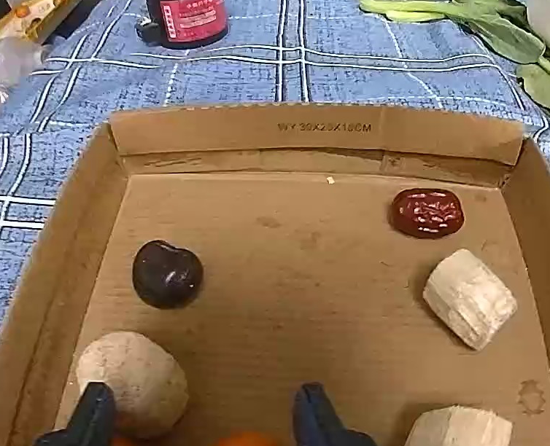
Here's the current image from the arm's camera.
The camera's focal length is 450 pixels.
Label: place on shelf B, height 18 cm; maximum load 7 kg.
Query: depth of the cloth seen at (208, 77)
I need it in millimeters. Reply in plain English.
Result: Around 279 millimeters.
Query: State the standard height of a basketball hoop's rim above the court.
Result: A standard basketball rim is 10 feet, or about 3.05 metres, above the court.
Query: I'm wondering how far the dark jar seen at (186, 4) is from the dark plum seen at (168, 274). I need it in millimeters. Reply in plain English.
Result: Close to 220 millimeters.
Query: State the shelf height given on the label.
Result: The shelf height is 18 cm.
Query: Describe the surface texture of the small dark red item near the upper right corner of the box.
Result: Shiny and wrinkled
Query: Which one's further back, the round beige chunk seen at (135, 383) or the dark plum seen at (168, 274)? Reply in plain English.
Result: The dark plum, I'd say.
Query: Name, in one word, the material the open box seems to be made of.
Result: Cardboard
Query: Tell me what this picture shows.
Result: An open box holding a wrinkled red item, a smooth dark brown item and several pale chunks sits on a blue patterned cloth, with gripper fingers at the bottom edge.
